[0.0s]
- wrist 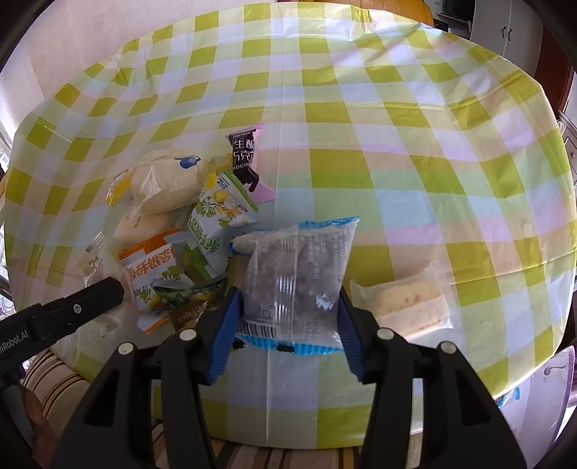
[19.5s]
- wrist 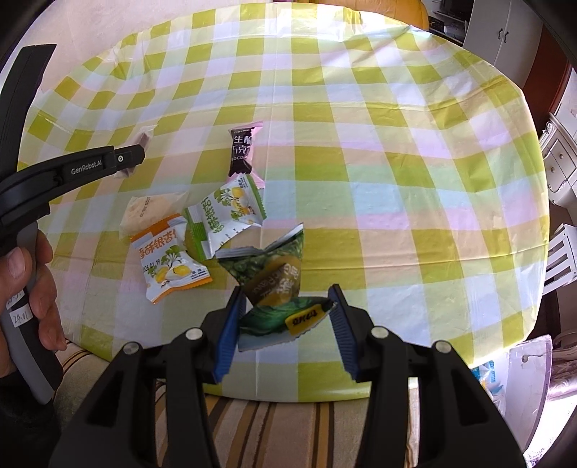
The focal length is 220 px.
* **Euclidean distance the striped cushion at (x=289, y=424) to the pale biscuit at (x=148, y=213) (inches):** 8.5
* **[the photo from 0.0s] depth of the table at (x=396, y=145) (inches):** 8.5
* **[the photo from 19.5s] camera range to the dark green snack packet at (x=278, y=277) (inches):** 3.7
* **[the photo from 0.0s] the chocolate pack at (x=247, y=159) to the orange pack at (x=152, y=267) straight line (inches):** 4.4
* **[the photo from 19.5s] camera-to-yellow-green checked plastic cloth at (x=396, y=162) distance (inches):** 9.3
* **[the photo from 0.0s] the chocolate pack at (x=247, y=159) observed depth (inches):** 6.7
